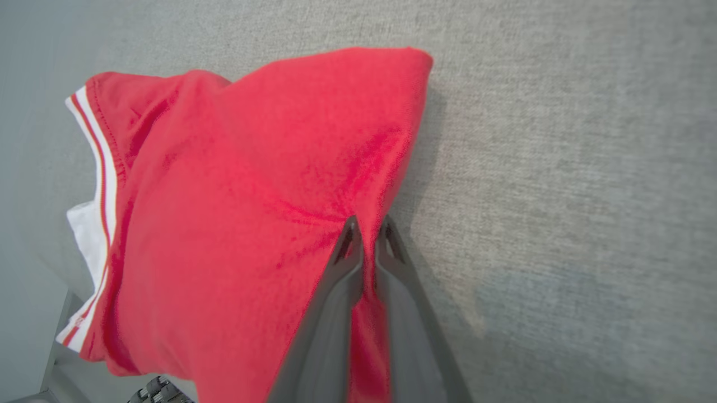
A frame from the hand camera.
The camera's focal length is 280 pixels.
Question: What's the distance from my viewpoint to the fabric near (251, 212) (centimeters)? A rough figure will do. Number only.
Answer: 13

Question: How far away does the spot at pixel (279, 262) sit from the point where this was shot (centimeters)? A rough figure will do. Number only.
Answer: 12

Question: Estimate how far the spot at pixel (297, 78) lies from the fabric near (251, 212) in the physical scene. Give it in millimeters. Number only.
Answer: 62

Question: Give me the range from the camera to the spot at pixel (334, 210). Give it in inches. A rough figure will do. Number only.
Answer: 4

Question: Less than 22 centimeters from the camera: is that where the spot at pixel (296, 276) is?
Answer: yes

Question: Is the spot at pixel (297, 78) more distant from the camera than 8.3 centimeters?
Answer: yes

